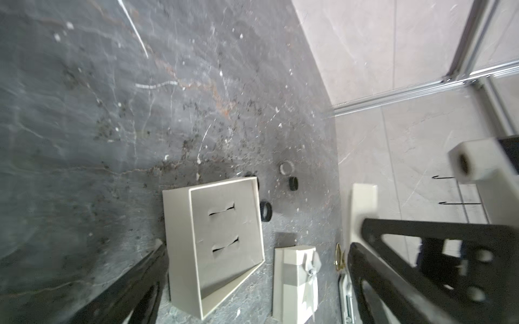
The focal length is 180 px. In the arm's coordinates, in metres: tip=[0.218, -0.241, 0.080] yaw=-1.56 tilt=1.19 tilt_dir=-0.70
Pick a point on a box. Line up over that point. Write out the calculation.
Box: pixel (211, 213)
Spot straight below the gripper: (198, 249)
Error right in the picture ≈ 0.009 m
Error up in the picture ≈ 0.022 m
Picture right, in the arm's axes = (cos(yaw), sin(yaw)) = (cos(-1.56), sin(-1.56)) = (0.011, -1.000)
Picture up, in the arm's axes = (-sin(yaw), cos(yaw)) = (1.000, 0.011)
Move = error right × picture right + error up × picture up = 0.009 × (0.011, -1.000) + 0.022 × (1.000, 0.011) = (0.022, -0.009) m
New position = tip + move = (0.218, -0.241) + (0.022, -0.009) = (0.240, -0.250) m
Distance to move = √(0.022² + (-0.009)²) = 0.024 m
Lined up before moving (within 0.02 m)? 0.024 ≥ 0.02, so no
